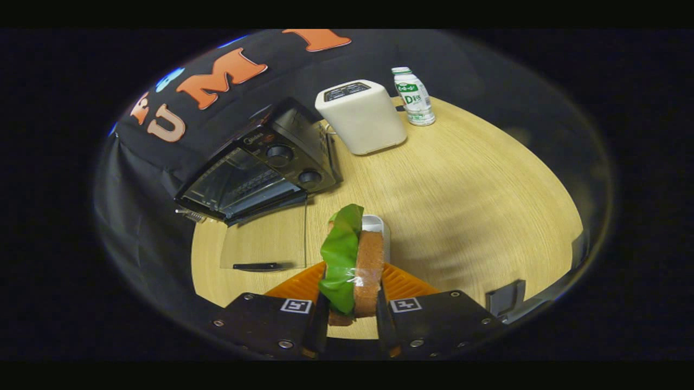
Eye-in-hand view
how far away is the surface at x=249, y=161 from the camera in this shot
Somewhere near 46.3 centimeters.
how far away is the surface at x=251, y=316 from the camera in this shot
Somewhere near 5.2 centimeters.
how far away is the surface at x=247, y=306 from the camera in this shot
Somewhere near 5.9 centimeters.
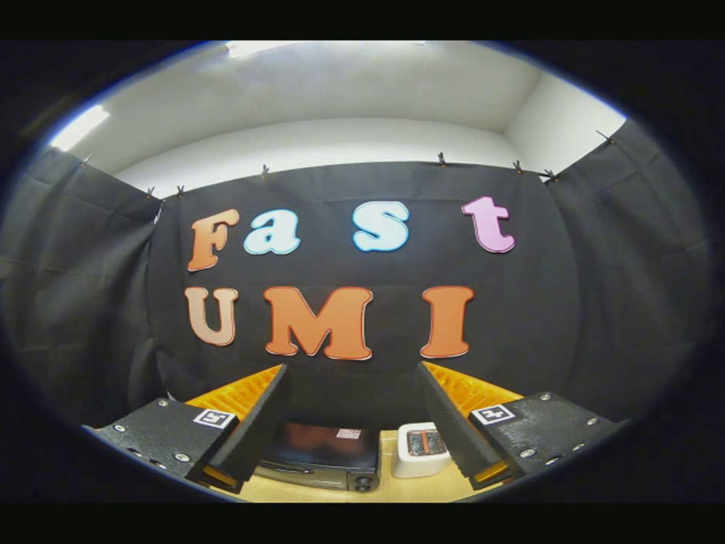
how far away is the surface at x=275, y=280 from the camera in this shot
Somewhere near 77.1 centimeters.
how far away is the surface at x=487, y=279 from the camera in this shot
Somewhere near 73.0 centimeters.
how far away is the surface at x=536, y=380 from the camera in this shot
Somewhere near 65.0 centimeters.
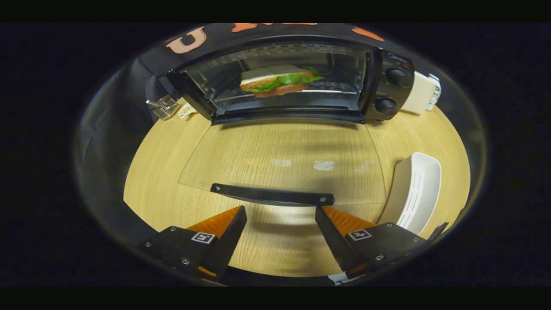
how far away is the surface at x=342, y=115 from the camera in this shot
Somewhere near 19.8 centimeters.
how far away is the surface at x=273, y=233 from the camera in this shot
Somewhere near 16.7 centimeters.
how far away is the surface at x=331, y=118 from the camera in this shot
Somewhere near 20.1 centimeters.
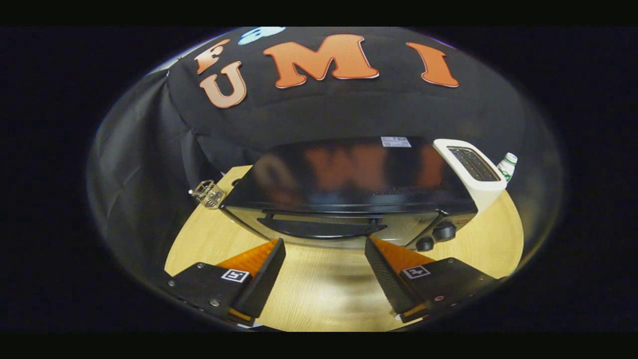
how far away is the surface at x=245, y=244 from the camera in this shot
Somewhere near 37.2 centimeters.
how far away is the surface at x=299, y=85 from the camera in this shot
Somewhere near 45.4 centimeters.
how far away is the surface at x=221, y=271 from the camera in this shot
Somewhere near 7.0 centimeters.
